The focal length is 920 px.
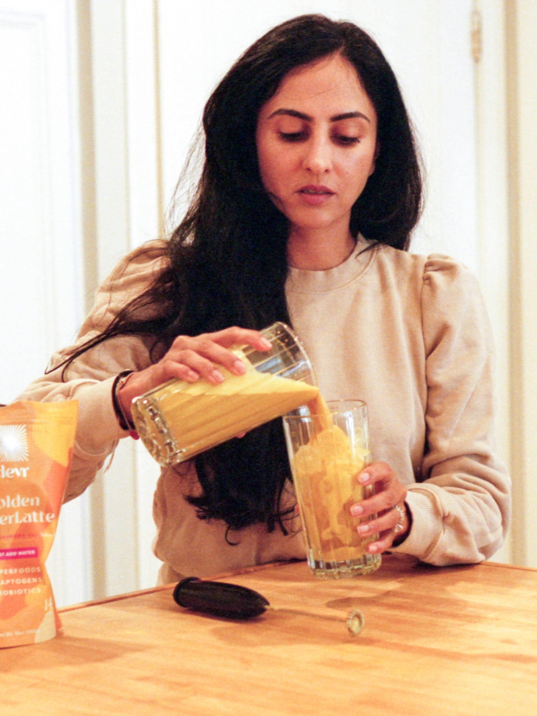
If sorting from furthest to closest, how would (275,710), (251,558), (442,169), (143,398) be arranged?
1. (442,169)
2. (251,558)
3. (143,398)
4. (275,710)

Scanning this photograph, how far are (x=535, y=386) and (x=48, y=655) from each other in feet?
7.33

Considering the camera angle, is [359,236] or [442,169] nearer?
[359,236]

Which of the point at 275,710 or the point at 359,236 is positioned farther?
the point at 359,236

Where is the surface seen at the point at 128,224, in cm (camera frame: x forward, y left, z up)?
(236, 36, 34)

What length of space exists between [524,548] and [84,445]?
6.58 feet

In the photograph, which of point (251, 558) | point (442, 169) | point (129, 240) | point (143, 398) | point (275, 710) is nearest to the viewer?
point (275, 710)

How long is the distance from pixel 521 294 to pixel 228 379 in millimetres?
2098

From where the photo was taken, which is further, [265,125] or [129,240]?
[129,240]

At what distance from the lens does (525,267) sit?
2.84 meters

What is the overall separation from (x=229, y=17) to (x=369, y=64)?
1.13m

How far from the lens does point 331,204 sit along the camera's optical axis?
1413 millimetres

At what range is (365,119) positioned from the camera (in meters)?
1.41

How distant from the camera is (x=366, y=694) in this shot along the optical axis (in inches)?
28.4

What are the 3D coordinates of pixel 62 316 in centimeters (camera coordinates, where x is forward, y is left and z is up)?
(237, 53, 11)

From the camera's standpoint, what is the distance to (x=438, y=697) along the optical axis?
2.34 ft

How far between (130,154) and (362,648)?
1738mm

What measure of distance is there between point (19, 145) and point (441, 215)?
1.28 m

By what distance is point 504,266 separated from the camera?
291 cm

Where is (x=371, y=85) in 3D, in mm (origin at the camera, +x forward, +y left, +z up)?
(1475, -165, 439)

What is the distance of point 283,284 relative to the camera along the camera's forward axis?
150cm

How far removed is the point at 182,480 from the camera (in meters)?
1.44

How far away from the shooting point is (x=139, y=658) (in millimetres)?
835
